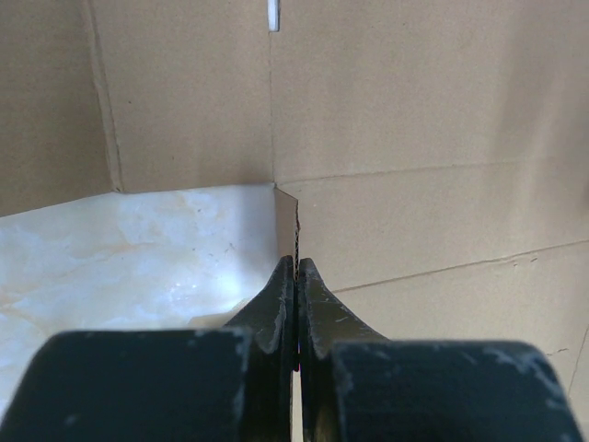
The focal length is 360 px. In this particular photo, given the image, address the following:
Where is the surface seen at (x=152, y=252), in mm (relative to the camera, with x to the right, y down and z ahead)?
(-62, 13, 152)

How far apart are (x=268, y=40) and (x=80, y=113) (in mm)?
75

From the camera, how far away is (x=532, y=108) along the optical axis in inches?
7.81

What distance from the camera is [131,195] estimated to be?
14.3cm

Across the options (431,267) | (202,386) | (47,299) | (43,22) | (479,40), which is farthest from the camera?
(431,267)

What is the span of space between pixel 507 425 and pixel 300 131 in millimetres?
142

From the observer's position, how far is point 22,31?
11.5 cm

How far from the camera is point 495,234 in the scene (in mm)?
220

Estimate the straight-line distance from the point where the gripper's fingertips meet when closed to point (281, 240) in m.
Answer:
0.026

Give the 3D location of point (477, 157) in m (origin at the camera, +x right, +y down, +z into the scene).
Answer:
(0.098, -0.035, 0.196)

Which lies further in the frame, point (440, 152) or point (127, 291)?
point (440, 152)

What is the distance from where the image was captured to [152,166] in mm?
142

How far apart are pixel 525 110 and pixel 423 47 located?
0.078m

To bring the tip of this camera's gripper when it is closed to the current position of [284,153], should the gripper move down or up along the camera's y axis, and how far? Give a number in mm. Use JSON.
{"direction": "up", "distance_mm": 49}

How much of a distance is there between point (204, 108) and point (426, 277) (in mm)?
154

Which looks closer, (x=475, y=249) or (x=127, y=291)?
(x=127, y=291)

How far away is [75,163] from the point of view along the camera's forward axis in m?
0.133

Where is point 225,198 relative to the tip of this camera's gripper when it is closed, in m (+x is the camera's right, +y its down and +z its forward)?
(-0.033, -0.029, 0.007)

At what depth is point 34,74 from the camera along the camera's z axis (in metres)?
0.120

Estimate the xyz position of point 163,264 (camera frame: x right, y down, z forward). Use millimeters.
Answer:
(-59, 19, 156)

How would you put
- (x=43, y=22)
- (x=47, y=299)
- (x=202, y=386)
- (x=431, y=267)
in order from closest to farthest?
(x=202, y=386), (x=43, y=22), (x=47, y=299), (x=431, y=267)

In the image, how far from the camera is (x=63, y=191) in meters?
0.134

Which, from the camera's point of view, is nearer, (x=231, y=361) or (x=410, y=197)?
(x=231, y=361)

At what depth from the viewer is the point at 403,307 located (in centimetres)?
21.3

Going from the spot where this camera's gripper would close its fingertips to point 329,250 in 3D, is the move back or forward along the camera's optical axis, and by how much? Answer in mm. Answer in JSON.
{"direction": "forward", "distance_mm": 34}

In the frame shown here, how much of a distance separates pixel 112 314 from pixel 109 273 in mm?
19

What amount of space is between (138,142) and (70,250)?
51 millimetres
